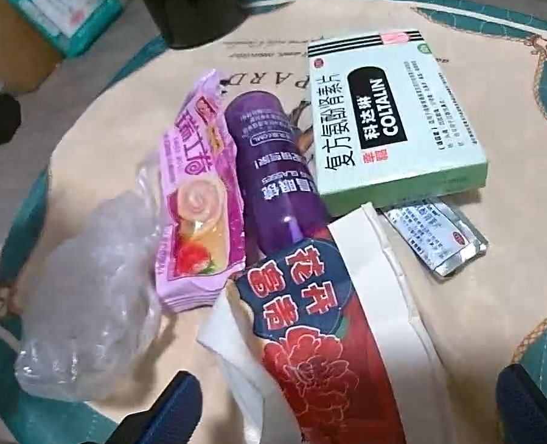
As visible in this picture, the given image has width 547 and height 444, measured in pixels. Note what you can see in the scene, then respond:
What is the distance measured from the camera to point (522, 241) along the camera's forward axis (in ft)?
0.450

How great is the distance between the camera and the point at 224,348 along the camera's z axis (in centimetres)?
11.5

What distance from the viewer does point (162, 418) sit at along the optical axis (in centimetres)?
8.4

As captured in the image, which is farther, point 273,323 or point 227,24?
point 227,24

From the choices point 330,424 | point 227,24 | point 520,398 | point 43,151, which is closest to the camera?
point 520,398

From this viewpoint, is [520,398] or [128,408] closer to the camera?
[520,398]

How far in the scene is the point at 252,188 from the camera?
157mm

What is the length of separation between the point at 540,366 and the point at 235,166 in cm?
15.3

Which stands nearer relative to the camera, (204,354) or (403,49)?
(204,354)

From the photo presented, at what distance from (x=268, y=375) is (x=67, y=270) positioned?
109 mm

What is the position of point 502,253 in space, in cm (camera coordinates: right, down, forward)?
(9.6, 1.1, 13.7)

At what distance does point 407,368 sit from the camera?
0.370 feet

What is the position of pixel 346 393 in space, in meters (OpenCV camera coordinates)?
(0.023, 0.056, 0.112)

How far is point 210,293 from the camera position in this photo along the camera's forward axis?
0.156 metres

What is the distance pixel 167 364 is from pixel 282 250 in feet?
0.262

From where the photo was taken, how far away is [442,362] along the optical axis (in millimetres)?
122

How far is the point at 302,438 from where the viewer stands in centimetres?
10.9

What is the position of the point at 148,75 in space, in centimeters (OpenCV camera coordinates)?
(-10.8, -12.3, 28.6)

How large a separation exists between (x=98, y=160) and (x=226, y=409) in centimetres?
19.2

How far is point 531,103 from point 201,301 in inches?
8.24

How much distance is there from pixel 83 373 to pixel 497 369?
170 millimetres

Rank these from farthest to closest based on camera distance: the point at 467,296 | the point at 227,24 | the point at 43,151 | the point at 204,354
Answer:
the point at 43,151
the point at 227,24
the point at 204,354
the point at 467,296

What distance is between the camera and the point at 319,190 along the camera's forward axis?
0.150 metres
